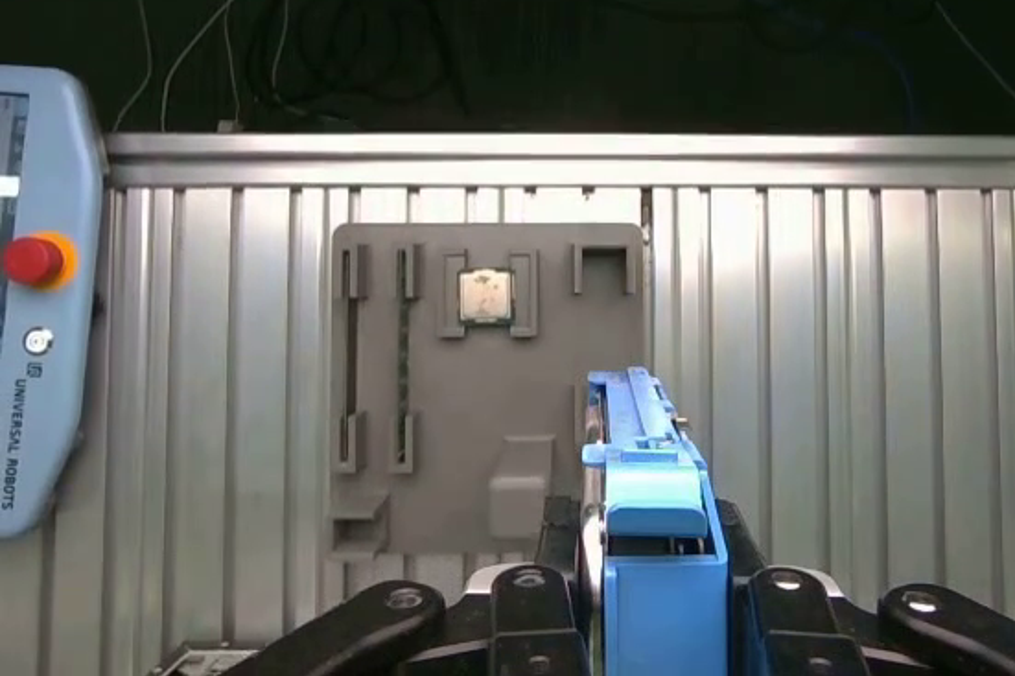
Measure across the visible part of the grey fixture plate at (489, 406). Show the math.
Real span ≈ 21.8 cm
Edges: (488, 223), (488, 553)
Span in the image = 553 - 223 = 330 px
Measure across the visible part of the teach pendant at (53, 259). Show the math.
Real span ≈ 27.3 cm
Edges: (53, 69), (53, 498)
Span in the image = 498 - 69 = 429 px
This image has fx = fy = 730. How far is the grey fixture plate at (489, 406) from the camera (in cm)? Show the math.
Depth = focal length × real span / span in the image = 730 × 21.8 / 330 = 48.2 cm
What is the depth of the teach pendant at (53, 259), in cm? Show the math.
Depth = focal length × real span / span in the image = 730 × 27.3 / 429 = 46.5 cm
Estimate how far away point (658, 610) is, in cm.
12.3
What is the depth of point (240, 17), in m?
1.342
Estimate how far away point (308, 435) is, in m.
0.487
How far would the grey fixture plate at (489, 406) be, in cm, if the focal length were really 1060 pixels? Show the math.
Depth = focal length × real span / span in the image = 1060 × 21.8 / 330 = 70.0 cm
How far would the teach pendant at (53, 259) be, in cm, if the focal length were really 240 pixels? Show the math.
Depth = focal length × real span / span in the image = 240 × 27.3 / 429 = 15.3 cm
